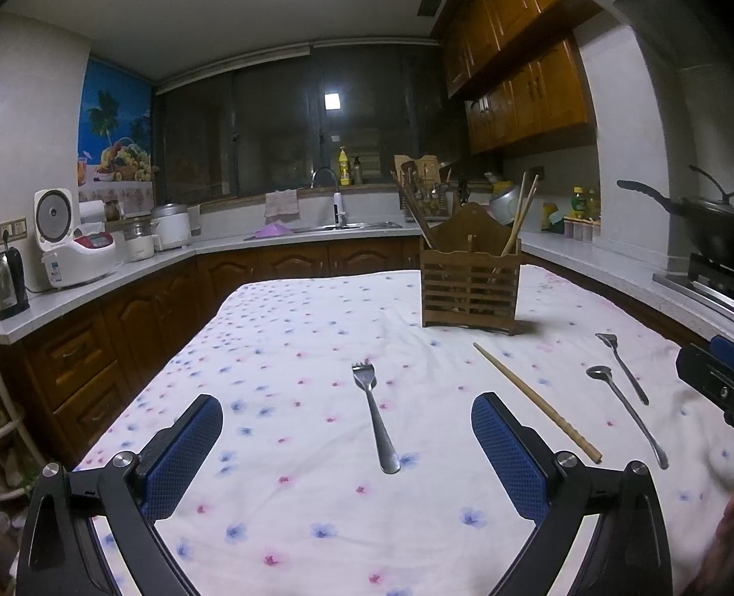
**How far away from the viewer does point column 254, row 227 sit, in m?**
Close to 1.912 m.

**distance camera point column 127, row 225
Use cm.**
Depth: 138.6 cm.

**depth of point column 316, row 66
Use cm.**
I'd estimate 175.9 cm.

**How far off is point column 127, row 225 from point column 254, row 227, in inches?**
They're about 34.2 in apart.

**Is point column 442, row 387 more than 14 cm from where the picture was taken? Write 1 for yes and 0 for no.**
1

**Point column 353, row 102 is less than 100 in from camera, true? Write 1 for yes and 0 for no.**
1

